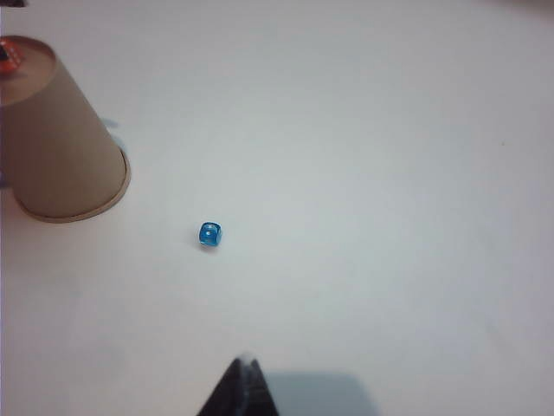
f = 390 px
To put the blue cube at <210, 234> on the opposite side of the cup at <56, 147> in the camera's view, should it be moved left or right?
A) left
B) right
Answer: A
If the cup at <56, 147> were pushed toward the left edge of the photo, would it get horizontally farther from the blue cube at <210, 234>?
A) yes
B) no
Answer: A
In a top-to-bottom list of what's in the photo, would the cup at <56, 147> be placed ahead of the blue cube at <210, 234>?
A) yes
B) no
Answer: A
